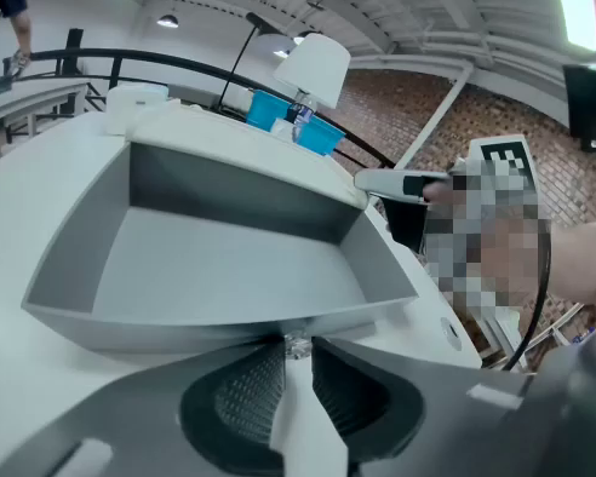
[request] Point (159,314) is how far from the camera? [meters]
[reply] It's roughly 0.098m from the lens.
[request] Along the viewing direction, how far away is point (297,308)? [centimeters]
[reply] 16.1cm, roughly.
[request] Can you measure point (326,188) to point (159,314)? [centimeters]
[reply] Around 18.7cm, point to point.
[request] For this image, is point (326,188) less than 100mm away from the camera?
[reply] nope
